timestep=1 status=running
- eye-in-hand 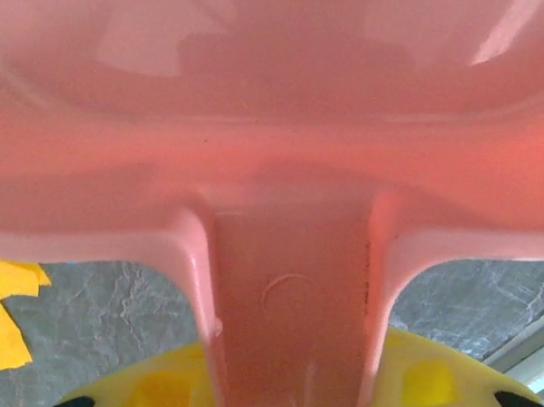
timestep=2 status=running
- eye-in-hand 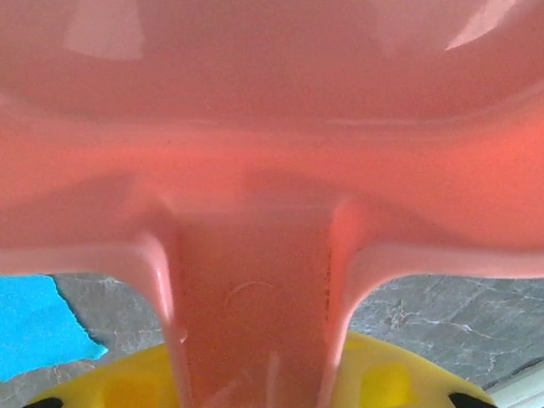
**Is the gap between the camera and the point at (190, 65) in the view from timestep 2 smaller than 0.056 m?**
no

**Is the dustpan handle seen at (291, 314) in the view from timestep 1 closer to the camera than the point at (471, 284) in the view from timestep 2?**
yes

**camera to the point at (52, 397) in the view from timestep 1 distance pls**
0.241 m

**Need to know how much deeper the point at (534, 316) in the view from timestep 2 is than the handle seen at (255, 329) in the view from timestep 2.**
0.083 m

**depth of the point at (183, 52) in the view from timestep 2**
0.073 m

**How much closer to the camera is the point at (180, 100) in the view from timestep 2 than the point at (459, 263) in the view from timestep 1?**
0.082 m

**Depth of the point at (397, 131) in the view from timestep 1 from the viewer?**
0.073 m

